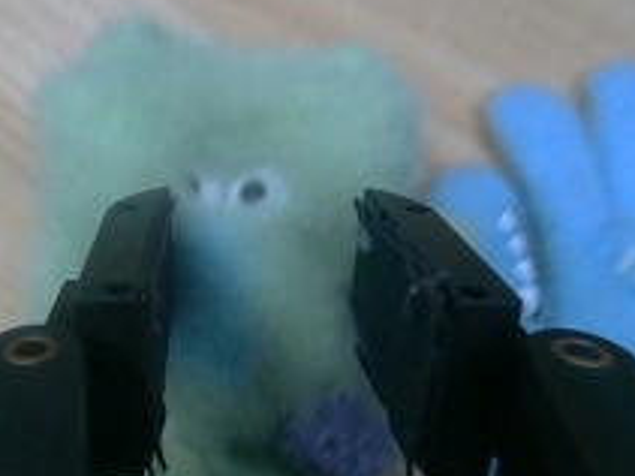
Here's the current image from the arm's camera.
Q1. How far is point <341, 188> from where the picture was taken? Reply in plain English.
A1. Roughly 9.5 cm.

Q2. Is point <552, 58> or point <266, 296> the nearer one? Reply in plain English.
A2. point <266, 296>

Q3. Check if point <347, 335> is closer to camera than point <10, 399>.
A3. No

